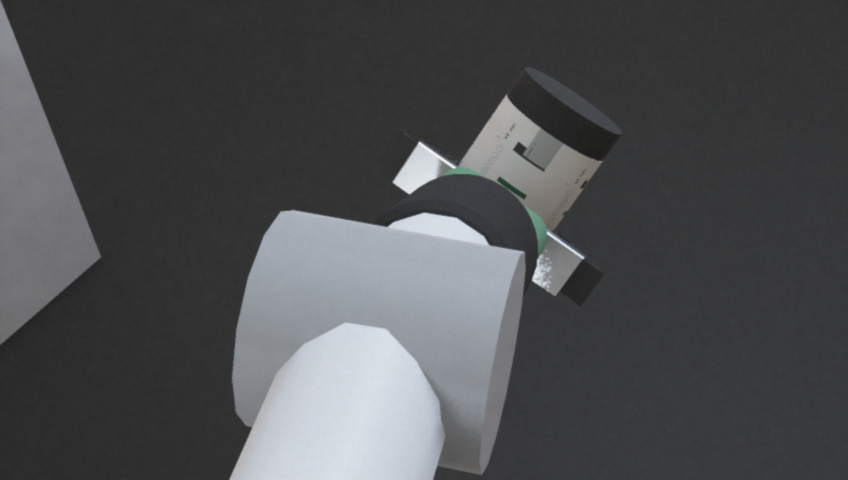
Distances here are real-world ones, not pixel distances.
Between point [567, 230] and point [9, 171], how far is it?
2.3 feet
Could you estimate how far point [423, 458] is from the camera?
1.1 feet
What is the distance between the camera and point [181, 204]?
5.8 feet
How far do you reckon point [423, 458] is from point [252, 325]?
0.2 feet
